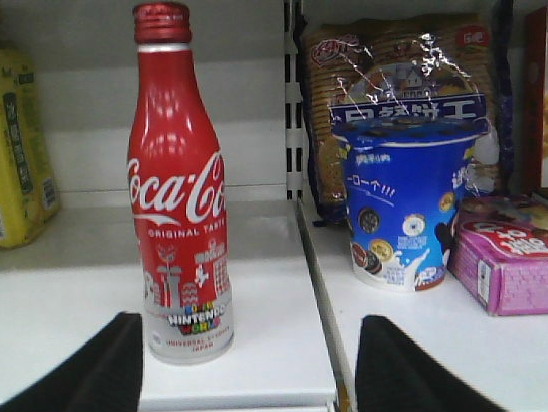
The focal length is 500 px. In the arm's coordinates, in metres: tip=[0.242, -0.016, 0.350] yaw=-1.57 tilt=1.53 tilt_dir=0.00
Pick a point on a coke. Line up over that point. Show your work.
Coke: at (175, 160)
Spot straight below the gripper: below the picture
Error right in the picture ≈ -0.037 m
Error up in the picture ≈ 0.139 m
Picture right, in the arm's axes = (cos(yaw), sin(yaw)) = (cos(-1.57), sin(-1.57)) = (0.001, -1.000)
Picture up, in the arm's axes = (-sin(yaw), cos(yaw)) = (1.000, 0.001)
Move = error right × picture right + error up × picture up = -0.037 × (0.001, -1.000) + 0.139 × (1.000, 0.001) = (0.139, 0.037) m
Goal = tip + move = (0.242, -0.016) + (0.139, 0.037) = (0.381, 0.021) m
Distance to move = √(0.139² + 0.037²) = 0.144 m
Already lined up (within 0.02 m)? 0.144 ≥ 0.02, so no
